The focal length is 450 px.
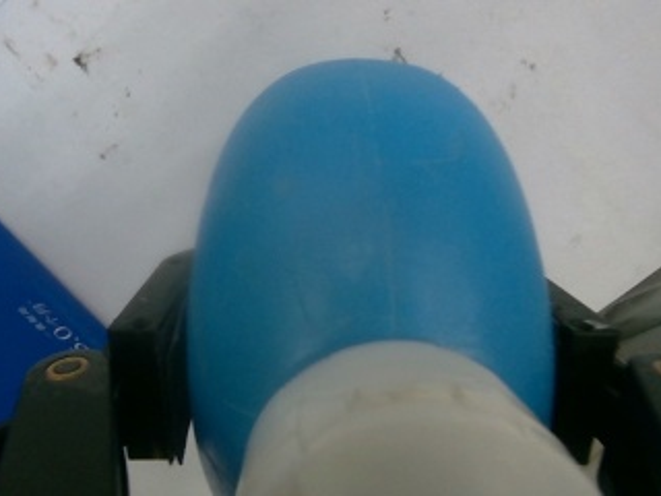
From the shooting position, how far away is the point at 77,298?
21.8cm

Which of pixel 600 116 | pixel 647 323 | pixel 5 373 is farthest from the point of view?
pixel 647 323

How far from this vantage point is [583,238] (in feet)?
0.764

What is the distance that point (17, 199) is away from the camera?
8.09 inches

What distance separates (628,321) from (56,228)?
18.09 inches

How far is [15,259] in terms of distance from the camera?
0.199 meters

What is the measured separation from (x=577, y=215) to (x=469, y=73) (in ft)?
0.289

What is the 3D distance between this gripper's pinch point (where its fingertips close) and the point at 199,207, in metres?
0.122

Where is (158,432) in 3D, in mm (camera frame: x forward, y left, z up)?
(72, 29, -31)

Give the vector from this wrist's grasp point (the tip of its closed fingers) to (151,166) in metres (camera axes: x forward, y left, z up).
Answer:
(0.094, 0.086, 0.047)

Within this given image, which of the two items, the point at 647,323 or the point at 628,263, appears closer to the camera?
the point at 628,263

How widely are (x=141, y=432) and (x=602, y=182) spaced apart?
233mm

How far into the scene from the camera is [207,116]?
206mm

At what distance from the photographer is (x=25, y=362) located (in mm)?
168

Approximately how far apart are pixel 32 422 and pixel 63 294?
182mm

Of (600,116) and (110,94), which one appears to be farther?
(600,116)

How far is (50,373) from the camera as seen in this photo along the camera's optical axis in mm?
64

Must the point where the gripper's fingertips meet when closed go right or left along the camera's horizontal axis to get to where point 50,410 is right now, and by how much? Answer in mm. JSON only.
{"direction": "left", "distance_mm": 38}

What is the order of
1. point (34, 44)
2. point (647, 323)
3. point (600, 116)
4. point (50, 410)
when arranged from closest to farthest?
point (50, 410), point (34, 44), point (600, 116), point (647, 323)

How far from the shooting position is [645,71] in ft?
0.713

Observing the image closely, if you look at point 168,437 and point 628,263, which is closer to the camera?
point 168,437

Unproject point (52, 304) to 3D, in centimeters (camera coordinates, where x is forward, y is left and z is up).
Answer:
(20.1, 13.1, -2.7)

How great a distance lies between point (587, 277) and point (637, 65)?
0.334ft

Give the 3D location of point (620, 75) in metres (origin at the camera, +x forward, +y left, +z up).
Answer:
(0.217, -0.133, 0.080)

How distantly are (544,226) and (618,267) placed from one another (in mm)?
46

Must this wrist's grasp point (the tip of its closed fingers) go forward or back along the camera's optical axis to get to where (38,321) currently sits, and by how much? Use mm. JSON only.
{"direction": "forward", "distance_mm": 73}

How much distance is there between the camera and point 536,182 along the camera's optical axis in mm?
225
